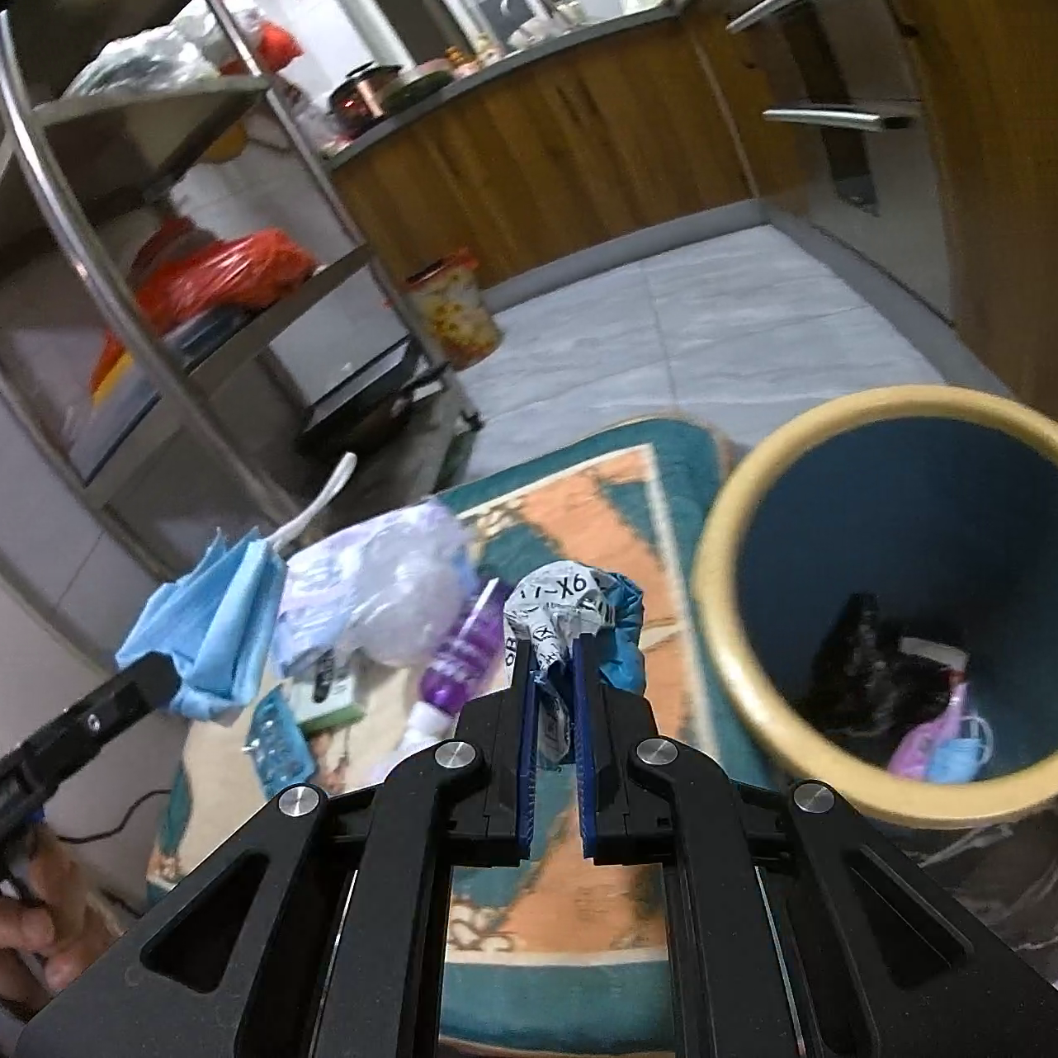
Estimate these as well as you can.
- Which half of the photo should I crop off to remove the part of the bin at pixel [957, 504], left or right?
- Right.
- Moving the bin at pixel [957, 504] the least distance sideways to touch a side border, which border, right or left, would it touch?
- Right.
